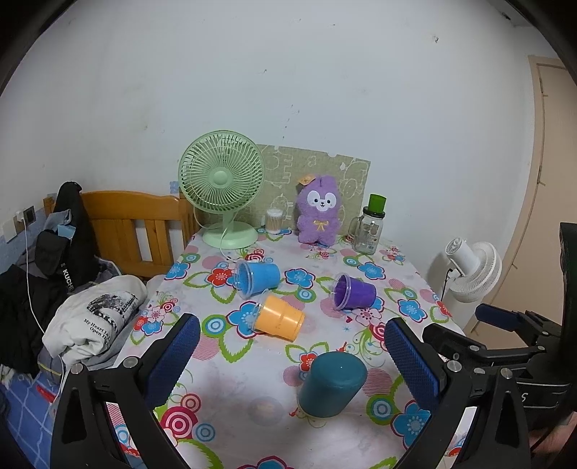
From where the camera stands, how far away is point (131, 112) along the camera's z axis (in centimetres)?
52.5

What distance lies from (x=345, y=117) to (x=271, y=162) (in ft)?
0.960

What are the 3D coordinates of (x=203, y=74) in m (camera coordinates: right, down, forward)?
(-0.283, -0.575, 0.507)

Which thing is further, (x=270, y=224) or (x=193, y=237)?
(x=270, y=224)

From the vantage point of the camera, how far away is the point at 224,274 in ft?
1.683

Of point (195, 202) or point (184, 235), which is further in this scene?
point (184, 235)

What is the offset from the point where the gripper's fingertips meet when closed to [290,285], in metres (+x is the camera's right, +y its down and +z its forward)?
(-0.001, 0.042, 0.376)

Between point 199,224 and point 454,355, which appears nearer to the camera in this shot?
point 454,355

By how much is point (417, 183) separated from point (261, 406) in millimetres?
854

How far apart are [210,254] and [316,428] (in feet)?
1.611

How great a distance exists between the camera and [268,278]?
0.449 meters

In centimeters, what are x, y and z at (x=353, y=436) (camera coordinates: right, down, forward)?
(8.4, 24.9, 21.3)

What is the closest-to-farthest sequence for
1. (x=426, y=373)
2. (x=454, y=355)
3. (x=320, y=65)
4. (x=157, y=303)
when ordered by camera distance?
(x=426, y=373) → (x=454, y=355) → (x=157, y=303) → (x=320, y=65)

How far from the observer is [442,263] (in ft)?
2.974

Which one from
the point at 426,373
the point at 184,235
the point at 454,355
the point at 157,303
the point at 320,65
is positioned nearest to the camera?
the point at 426,373

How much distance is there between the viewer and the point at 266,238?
2.326 ft

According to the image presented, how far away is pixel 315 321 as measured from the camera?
41.3 centimetres

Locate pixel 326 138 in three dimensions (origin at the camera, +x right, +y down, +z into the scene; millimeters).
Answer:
(115, -367, 646)

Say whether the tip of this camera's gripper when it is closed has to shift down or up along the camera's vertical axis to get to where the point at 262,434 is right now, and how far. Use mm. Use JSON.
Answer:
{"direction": "down", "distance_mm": 200}

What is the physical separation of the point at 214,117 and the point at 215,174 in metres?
0.288

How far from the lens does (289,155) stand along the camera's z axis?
0.669 meters

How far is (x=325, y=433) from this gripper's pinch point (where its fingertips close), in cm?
22.8

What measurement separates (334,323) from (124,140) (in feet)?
2.980

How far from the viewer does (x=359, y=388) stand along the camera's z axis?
19.7 centimetres

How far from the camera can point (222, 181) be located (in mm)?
483

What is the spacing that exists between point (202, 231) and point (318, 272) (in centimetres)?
40.3

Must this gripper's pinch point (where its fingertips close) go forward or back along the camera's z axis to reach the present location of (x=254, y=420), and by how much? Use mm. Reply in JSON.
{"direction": "forward", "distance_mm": 99}
